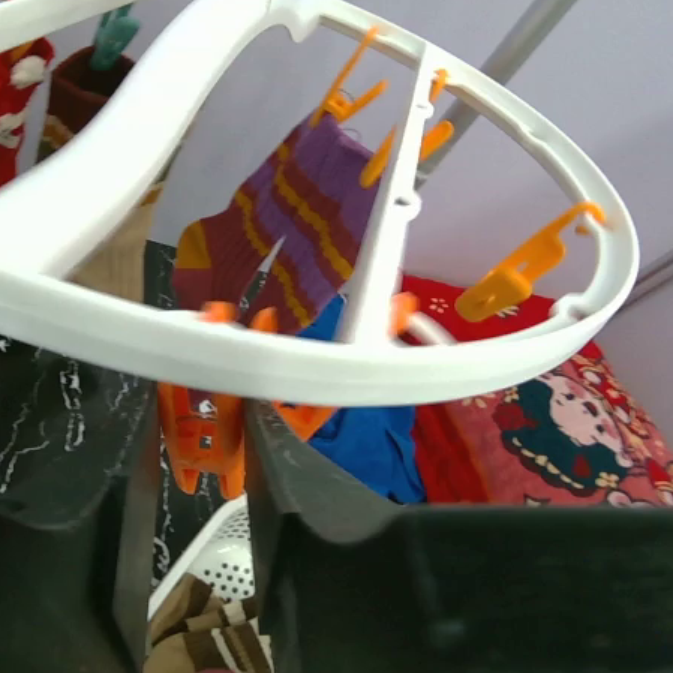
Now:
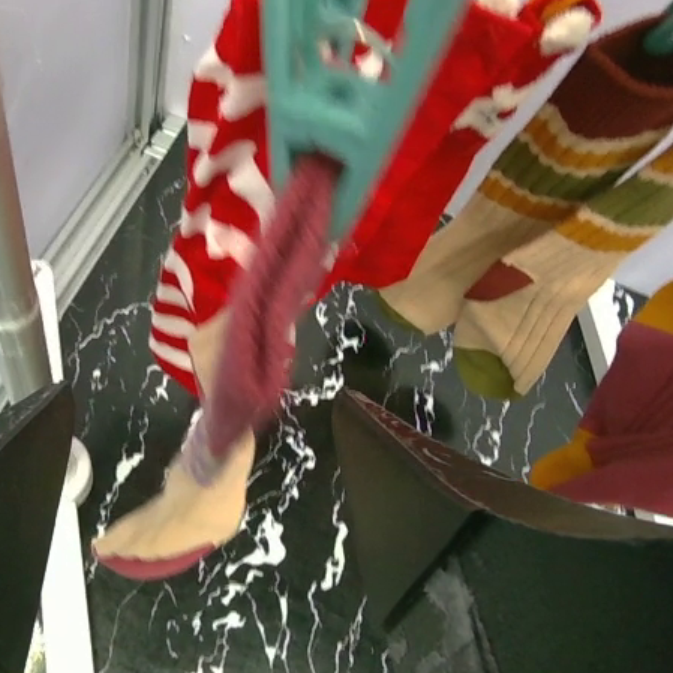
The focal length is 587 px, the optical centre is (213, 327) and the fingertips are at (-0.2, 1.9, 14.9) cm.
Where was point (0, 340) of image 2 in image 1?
out of view
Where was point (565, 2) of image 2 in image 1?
[19, 54]
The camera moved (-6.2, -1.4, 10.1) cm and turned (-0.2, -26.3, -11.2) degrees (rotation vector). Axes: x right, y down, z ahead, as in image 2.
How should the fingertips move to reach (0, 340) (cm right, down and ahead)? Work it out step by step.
Same point in image 1: out of view, so can't triangulate
Depth ≈ 23.0 cm
Right of the camera = (x - centre x) · depth / focal length = (0 - 213) · 23.0 / 587 = -8.3 cm
Down from the camera = (y - centre y) · depth / focal length = (340 - 327) · 23.0 / 587 = 0.5 cm
Offset = (right, down, depth) - fingertips = (-8.3, 0.5, 23.0) - (-0.2, 1.9, 14.9) = (-8.1, -1.4, 8.1) cm
Would closing now pinch that exact spot? no
